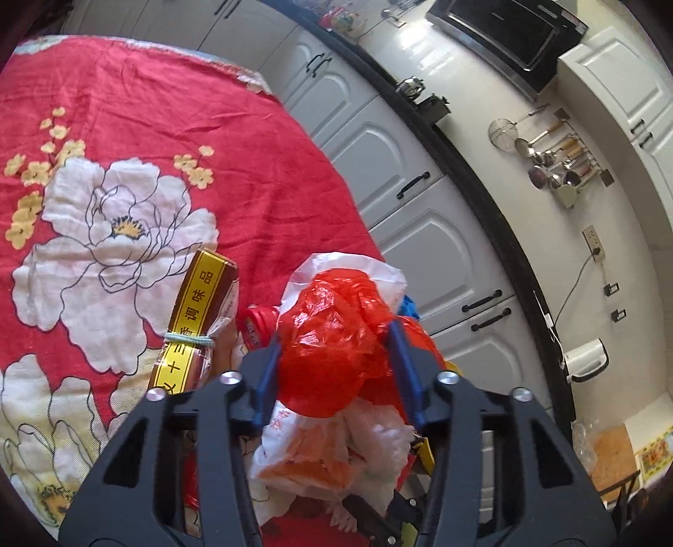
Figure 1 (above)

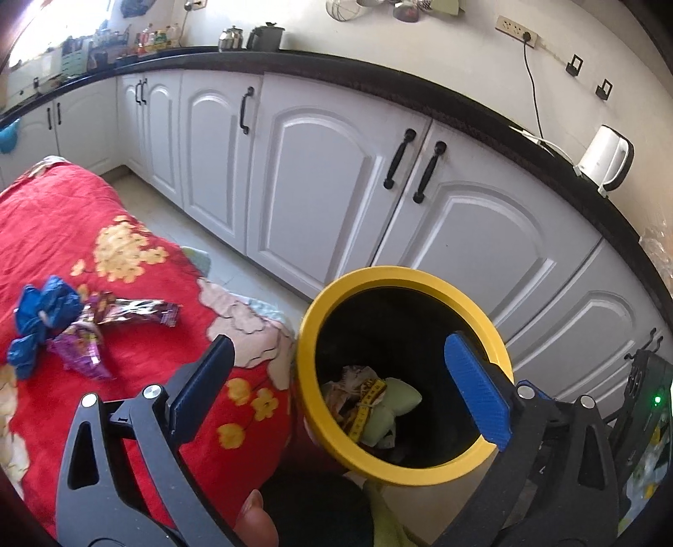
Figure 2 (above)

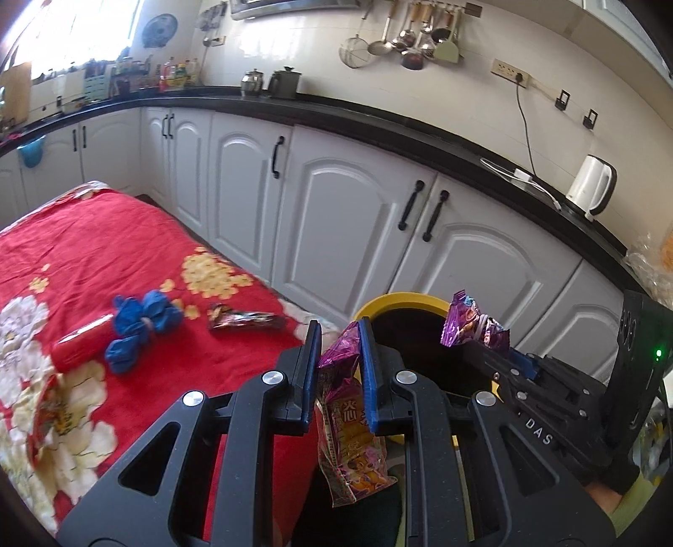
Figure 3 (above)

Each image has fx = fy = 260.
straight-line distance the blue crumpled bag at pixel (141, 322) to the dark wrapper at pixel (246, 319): 11.0 centimeters
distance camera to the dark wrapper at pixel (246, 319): 24.2 centimeters
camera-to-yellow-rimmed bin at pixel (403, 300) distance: 43.5 centimeters
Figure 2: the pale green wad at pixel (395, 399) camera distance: 40.1 centimeters
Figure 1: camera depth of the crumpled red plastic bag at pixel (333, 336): 9.8 centimeters
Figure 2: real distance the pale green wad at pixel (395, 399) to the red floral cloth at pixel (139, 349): 39.7 centimeters
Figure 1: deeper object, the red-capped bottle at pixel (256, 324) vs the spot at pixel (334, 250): the spot at pixel (334, 250)
